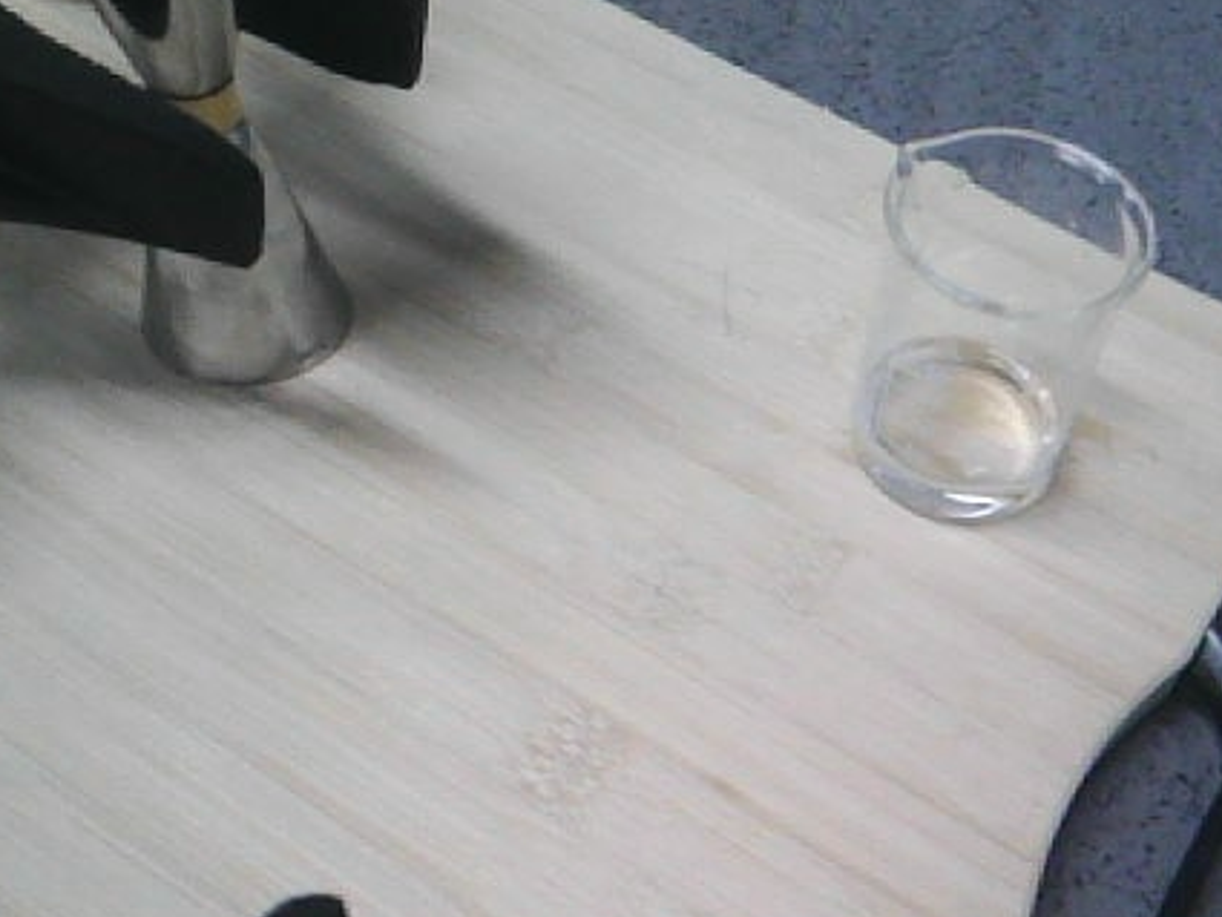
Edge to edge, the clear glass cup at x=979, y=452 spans 0.042 metres.
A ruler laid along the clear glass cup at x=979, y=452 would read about 0.075 metres.
